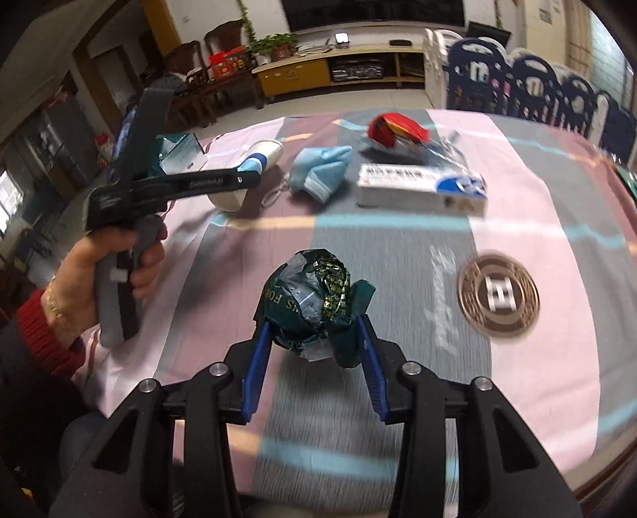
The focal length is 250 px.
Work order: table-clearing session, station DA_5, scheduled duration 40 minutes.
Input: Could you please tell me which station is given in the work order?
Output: The station given in the work order is DA_5.
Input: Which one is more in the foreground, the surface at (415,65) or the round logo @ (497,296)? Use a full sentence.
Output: Of the surface at (415,65) and the round logo @ (497,296), nearest the camera position is the round logo @ (497,296).
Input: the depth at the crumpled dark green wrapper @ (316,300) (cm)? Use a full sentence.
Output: The range from the camera to the crumpled dark green wrapper @ (316,300) is 11.2cm.
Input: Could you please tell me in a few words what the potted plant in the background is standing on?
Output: A long wooden cabinet
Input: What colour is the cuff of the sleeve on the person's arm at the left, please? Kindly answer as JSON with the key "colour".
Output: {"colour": "red"}
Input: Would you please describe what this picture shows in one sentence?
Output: A hand-held gripper with black and blue jaws is positioned at a crumpled shiny green wrapper on a cloth-covered table, with other small items and a room in the background.
